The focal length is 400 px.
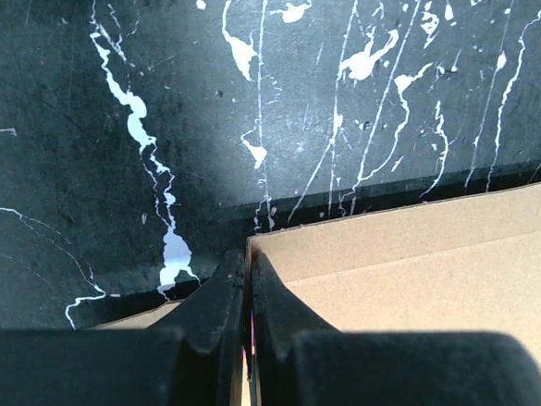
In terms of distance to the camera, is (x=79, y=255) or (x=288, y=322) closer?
(x=288, y=322)

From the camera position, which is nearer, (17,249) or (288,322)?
(288,322)

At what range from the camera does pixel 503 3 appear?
0.140 m

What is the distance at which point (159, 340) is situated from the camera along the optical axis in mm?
33

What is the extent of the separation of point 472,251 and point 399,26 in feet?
0.364

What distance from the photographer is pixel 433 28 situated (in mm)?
138

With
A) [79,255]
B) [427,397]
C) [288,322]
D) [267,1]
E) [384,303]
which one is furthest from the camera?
[384,303]

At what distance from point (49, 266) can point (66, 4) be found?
3.51 inches

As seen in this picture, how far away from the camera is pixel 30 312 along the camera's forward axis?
149mm

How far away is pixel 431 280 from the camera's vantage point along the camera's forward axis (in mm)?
193

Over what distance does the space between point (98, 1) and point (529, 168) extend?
0.593 feet

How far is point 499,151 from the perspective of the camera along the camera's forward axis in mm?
170

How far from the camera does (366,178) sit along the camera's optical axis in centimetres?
15.9

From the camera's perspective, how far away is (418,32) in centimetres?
13.7

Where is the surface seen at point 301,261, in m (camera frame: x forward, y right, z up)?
(0.165, 0.012, -0.024)

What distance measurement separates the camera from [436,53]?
0.142m

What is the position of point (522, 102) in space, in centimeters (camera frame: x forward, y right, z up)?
(16.1, 10.0, 4.0)

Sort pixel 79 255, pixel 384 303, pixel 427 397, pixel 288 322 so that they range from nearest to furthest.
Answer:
pixel 427 397, pixel 288 322, pixel 79 255, pixel 384 303

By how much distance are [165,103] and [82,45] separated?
2.8 cm

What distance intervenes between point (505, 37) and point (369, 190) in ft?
0.237

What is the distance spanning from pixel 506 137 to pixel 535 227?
55 millimetres

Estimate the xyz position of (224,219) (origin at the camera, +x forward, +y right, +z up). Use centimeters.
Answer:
(15.2, -1.8, -0.6)

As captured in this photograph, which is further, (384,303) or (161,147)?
(384,303)
